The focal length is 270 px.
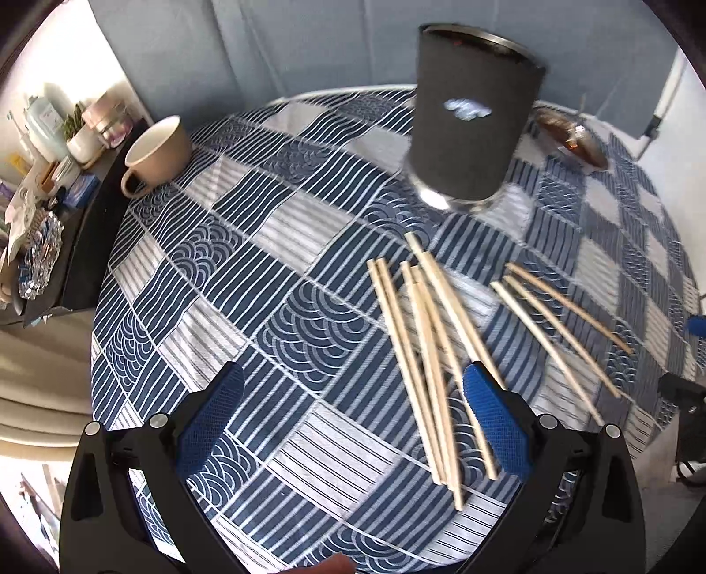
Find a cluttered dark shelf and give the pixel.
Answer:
(49, 186)

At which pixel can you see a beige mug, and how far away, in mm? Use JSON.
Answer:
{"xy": [157, 152], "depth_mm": 245}

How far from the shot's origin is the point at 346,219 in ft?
0.784

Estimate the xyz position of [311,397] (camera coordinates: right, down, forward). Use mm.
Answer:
(-29, 78, 182)

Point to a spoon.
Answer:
(574, 137)

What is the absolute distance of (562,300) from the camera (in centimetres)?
19.3

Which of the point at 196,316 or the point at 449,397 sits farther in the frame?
the point at 196,316

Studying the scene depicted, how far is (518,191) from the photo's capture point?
0.244m

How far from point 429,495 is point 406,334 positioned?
4.88 inches

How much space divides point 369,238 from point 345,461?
0.178 meters

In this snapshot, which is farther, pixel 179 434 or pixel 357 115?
pixel 357 115

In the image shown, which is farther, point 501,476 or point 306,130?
point 306,130

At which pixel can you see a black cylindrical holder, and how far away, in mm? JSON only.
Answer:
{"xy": [472, 119], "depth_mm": 145}

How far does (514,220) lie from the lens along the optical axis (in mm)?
229

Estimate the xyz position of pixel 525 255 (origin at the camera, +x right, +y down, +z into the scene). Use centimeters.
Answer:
(16.1, -3.0, 21.3)

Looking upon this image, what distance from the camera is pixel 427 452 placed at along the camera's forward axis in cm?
16.0

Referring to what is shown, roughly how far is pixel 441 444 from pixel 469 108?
0.229 m

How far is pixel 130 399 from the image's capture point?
0.181 metres

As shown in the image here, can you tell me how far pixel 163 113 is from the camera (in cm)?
29.7

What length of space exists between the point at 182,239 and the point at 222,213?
5.3 centimetres

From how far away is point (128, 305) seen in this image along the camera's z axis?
0.221 metres
